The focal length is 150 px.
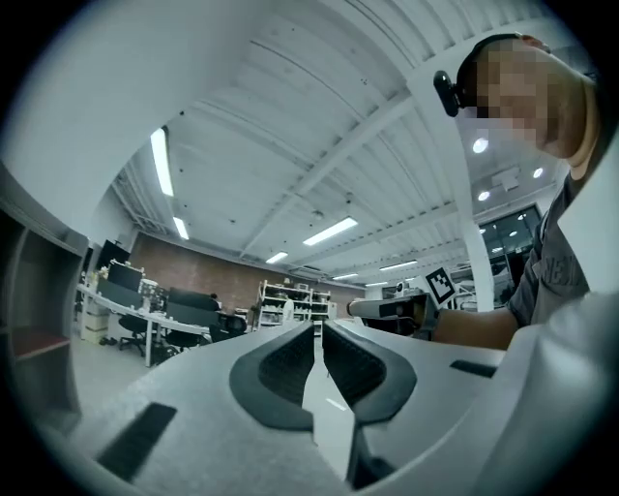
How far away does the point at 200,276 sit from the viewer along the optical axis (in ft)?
13.54

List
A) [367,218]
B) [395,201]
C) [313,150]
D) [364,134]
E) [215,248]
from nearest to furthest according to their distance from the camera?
[364,134], [313,150], [395,201], [367,218], [215,248]

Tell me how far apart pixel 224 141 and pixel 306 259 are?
397.2cm

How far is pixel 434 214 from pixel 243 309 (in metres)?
5.82

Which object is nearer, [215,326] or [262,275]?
[215,326]

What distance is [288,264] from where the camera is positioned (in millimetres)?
5468

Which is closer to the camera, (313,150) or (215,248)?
(313,150)

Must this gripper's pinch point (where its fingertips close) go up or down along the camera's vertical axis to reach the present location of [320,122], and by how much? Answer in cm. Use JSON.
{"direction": "up", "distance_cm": 131.6}

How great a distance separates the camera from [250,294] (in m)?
4.89

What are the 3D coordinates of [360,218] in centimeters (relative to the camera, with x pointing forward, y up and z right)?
(274.1, 56.7, 90.9)

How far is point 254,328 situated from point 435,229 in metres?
5.73

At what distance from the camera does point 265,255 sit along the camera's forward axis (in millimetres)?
4957

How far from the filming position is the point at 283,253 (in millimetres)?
3691

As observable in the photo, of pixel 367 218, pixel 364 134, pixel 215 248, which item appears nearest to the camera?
pixel 364 134

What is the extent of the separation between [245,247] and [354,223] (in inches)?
144.95

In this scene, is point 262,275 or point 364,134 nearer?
point 364,134

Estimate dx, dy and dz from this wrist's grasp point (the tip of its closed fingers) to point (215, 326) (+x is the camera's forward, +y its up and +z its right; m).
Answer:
(1.051, -0.719, -0.963)

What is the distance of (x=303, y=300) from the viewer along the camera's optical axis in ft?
17.09

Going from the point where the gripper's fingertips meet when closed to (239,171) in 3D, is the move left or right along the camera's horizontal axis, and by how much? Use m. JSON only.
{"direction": "left", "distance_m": 1.073}

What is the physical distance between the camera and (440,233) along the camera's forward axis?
291.2 cm

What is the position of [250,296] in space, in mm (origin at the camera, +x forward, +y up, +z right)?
(4856, -1774, -2278)

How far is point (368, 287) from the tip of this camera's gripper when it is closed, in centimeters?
589.4

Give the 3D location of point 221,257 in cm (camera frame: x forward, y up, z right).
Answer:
(462.9, -33.9, -324.8)

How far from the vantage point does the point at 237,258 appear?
492.9 centimetres

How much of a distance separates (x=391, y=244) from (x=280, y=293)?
389.7cm

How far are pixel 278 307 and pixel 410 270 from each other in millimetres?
4758

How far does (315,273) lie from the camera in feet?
17.33
